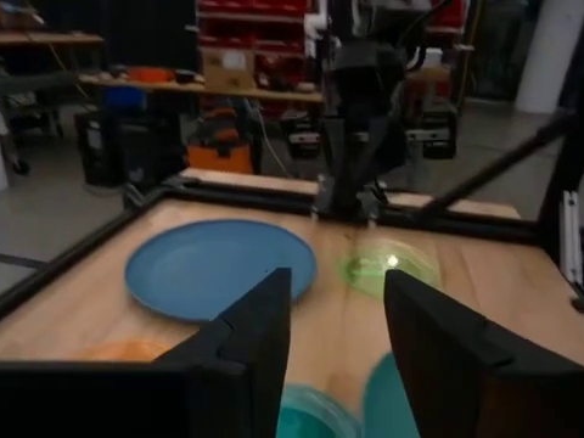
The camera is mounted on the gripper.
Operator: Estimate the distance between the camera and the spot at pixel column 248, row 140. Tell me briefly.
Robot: I'd estimate 9.5 ft.
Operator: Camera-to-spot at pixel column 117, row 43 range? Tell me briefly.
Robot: Its depth is about 12.7 ft.
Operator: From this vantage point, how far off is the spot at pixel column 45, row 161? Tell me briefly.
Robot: It's about 12.1 ft away.
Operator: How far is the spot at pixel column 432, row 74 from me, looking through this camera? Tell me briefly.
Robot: Roughly 8.4 ft from the viewpoint.
